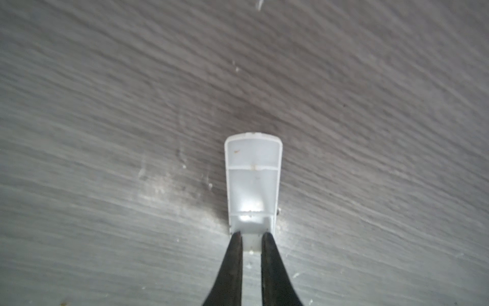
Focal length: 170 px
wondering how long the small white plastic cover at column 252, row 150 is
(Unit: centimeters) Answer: 6.2
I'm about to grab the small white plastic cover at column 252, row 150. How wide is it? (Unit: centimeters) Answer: 2.5
